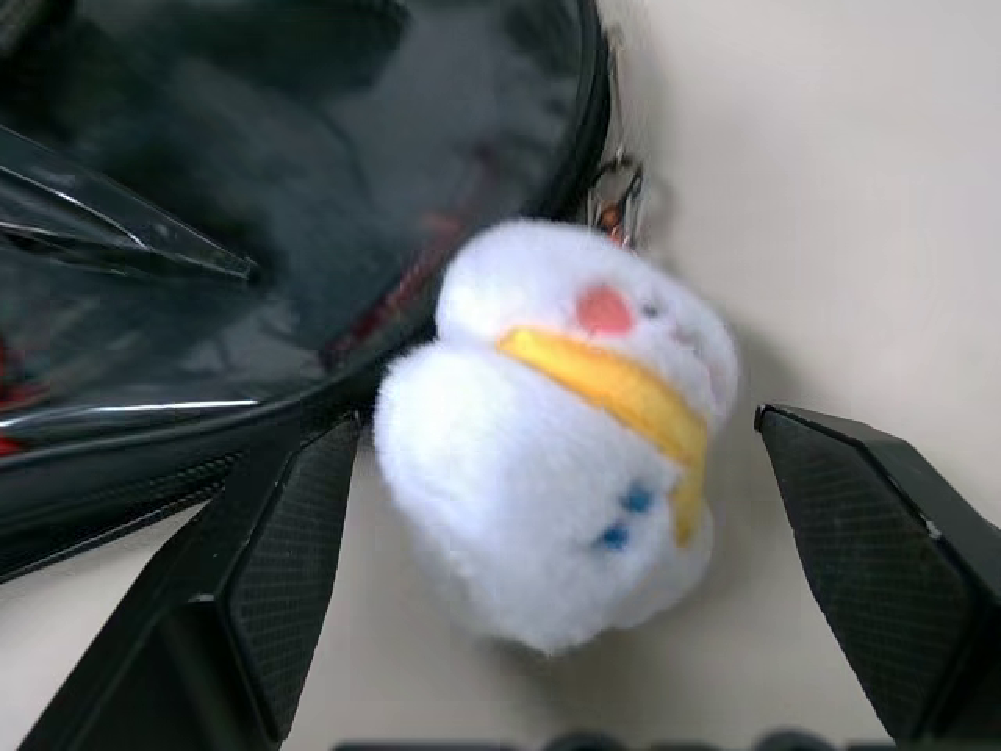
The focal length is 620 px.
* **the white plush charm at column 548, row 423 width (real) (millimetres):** 48
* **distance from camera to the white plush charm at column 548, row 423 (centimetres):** 7.8
